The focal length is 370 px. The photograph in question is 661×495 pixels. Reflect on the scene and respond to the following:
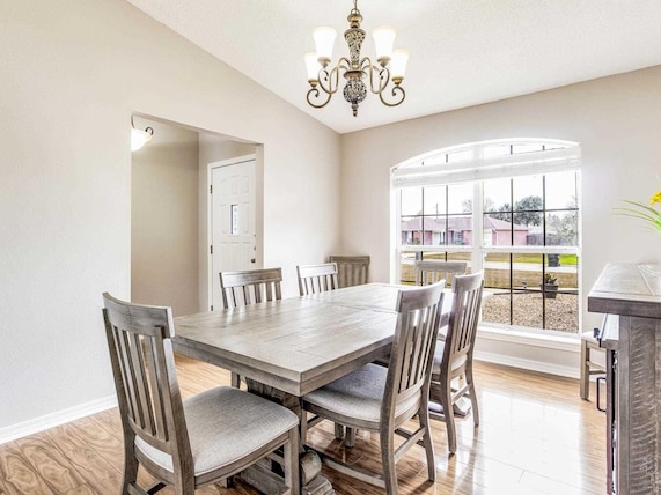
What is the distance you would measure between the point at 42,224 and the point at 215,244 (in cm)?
242

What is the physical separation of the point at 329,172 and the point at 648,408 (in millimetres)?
3950

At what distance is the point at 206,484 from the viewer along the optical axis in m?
1.22

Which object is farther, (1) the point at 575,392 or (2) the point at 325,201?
(2) the point at 325,201

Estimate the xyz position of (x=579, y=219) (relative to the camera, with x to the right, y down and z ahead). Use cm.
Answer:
(217, -25, 315)

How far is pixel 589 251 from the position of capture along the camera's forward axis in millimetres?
3025

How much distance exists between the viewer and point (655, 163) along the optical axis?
2748 mm

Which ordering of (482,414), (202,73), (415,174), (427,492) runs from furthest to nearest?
(415,174), (202,73), (482,414), (427,492)

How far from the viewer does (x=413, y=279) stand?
4.16 meters

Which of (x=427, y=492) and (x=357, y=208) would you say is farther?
(x=357, y=208)

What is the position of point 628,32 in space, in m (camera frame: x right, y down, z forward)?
(1.99, -1.44, 2.42)

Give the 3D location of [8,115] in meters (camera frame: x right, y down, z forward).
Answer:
(-1.96, -0.81, 2.25)

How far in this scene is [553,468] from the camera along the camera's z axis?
1.90m

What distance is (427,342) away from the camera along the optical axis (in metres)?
1.70

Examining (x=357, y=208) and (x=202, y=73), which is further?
(x=357, y=208)

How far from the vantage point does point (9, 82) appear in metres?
2.25

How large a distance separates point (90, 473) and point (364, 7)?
10.6ft

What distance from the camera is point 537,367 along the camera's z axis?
10.7ft

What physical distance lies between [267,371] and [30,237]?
205 cm

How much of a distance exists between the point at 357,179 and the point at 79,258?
2.98 meters

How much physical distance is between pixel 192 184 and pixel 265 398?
3936mm

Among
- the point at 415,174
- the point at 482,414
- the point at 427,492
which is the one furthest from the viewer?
the point at 415,174

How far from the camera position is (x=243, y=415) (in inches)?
57.1
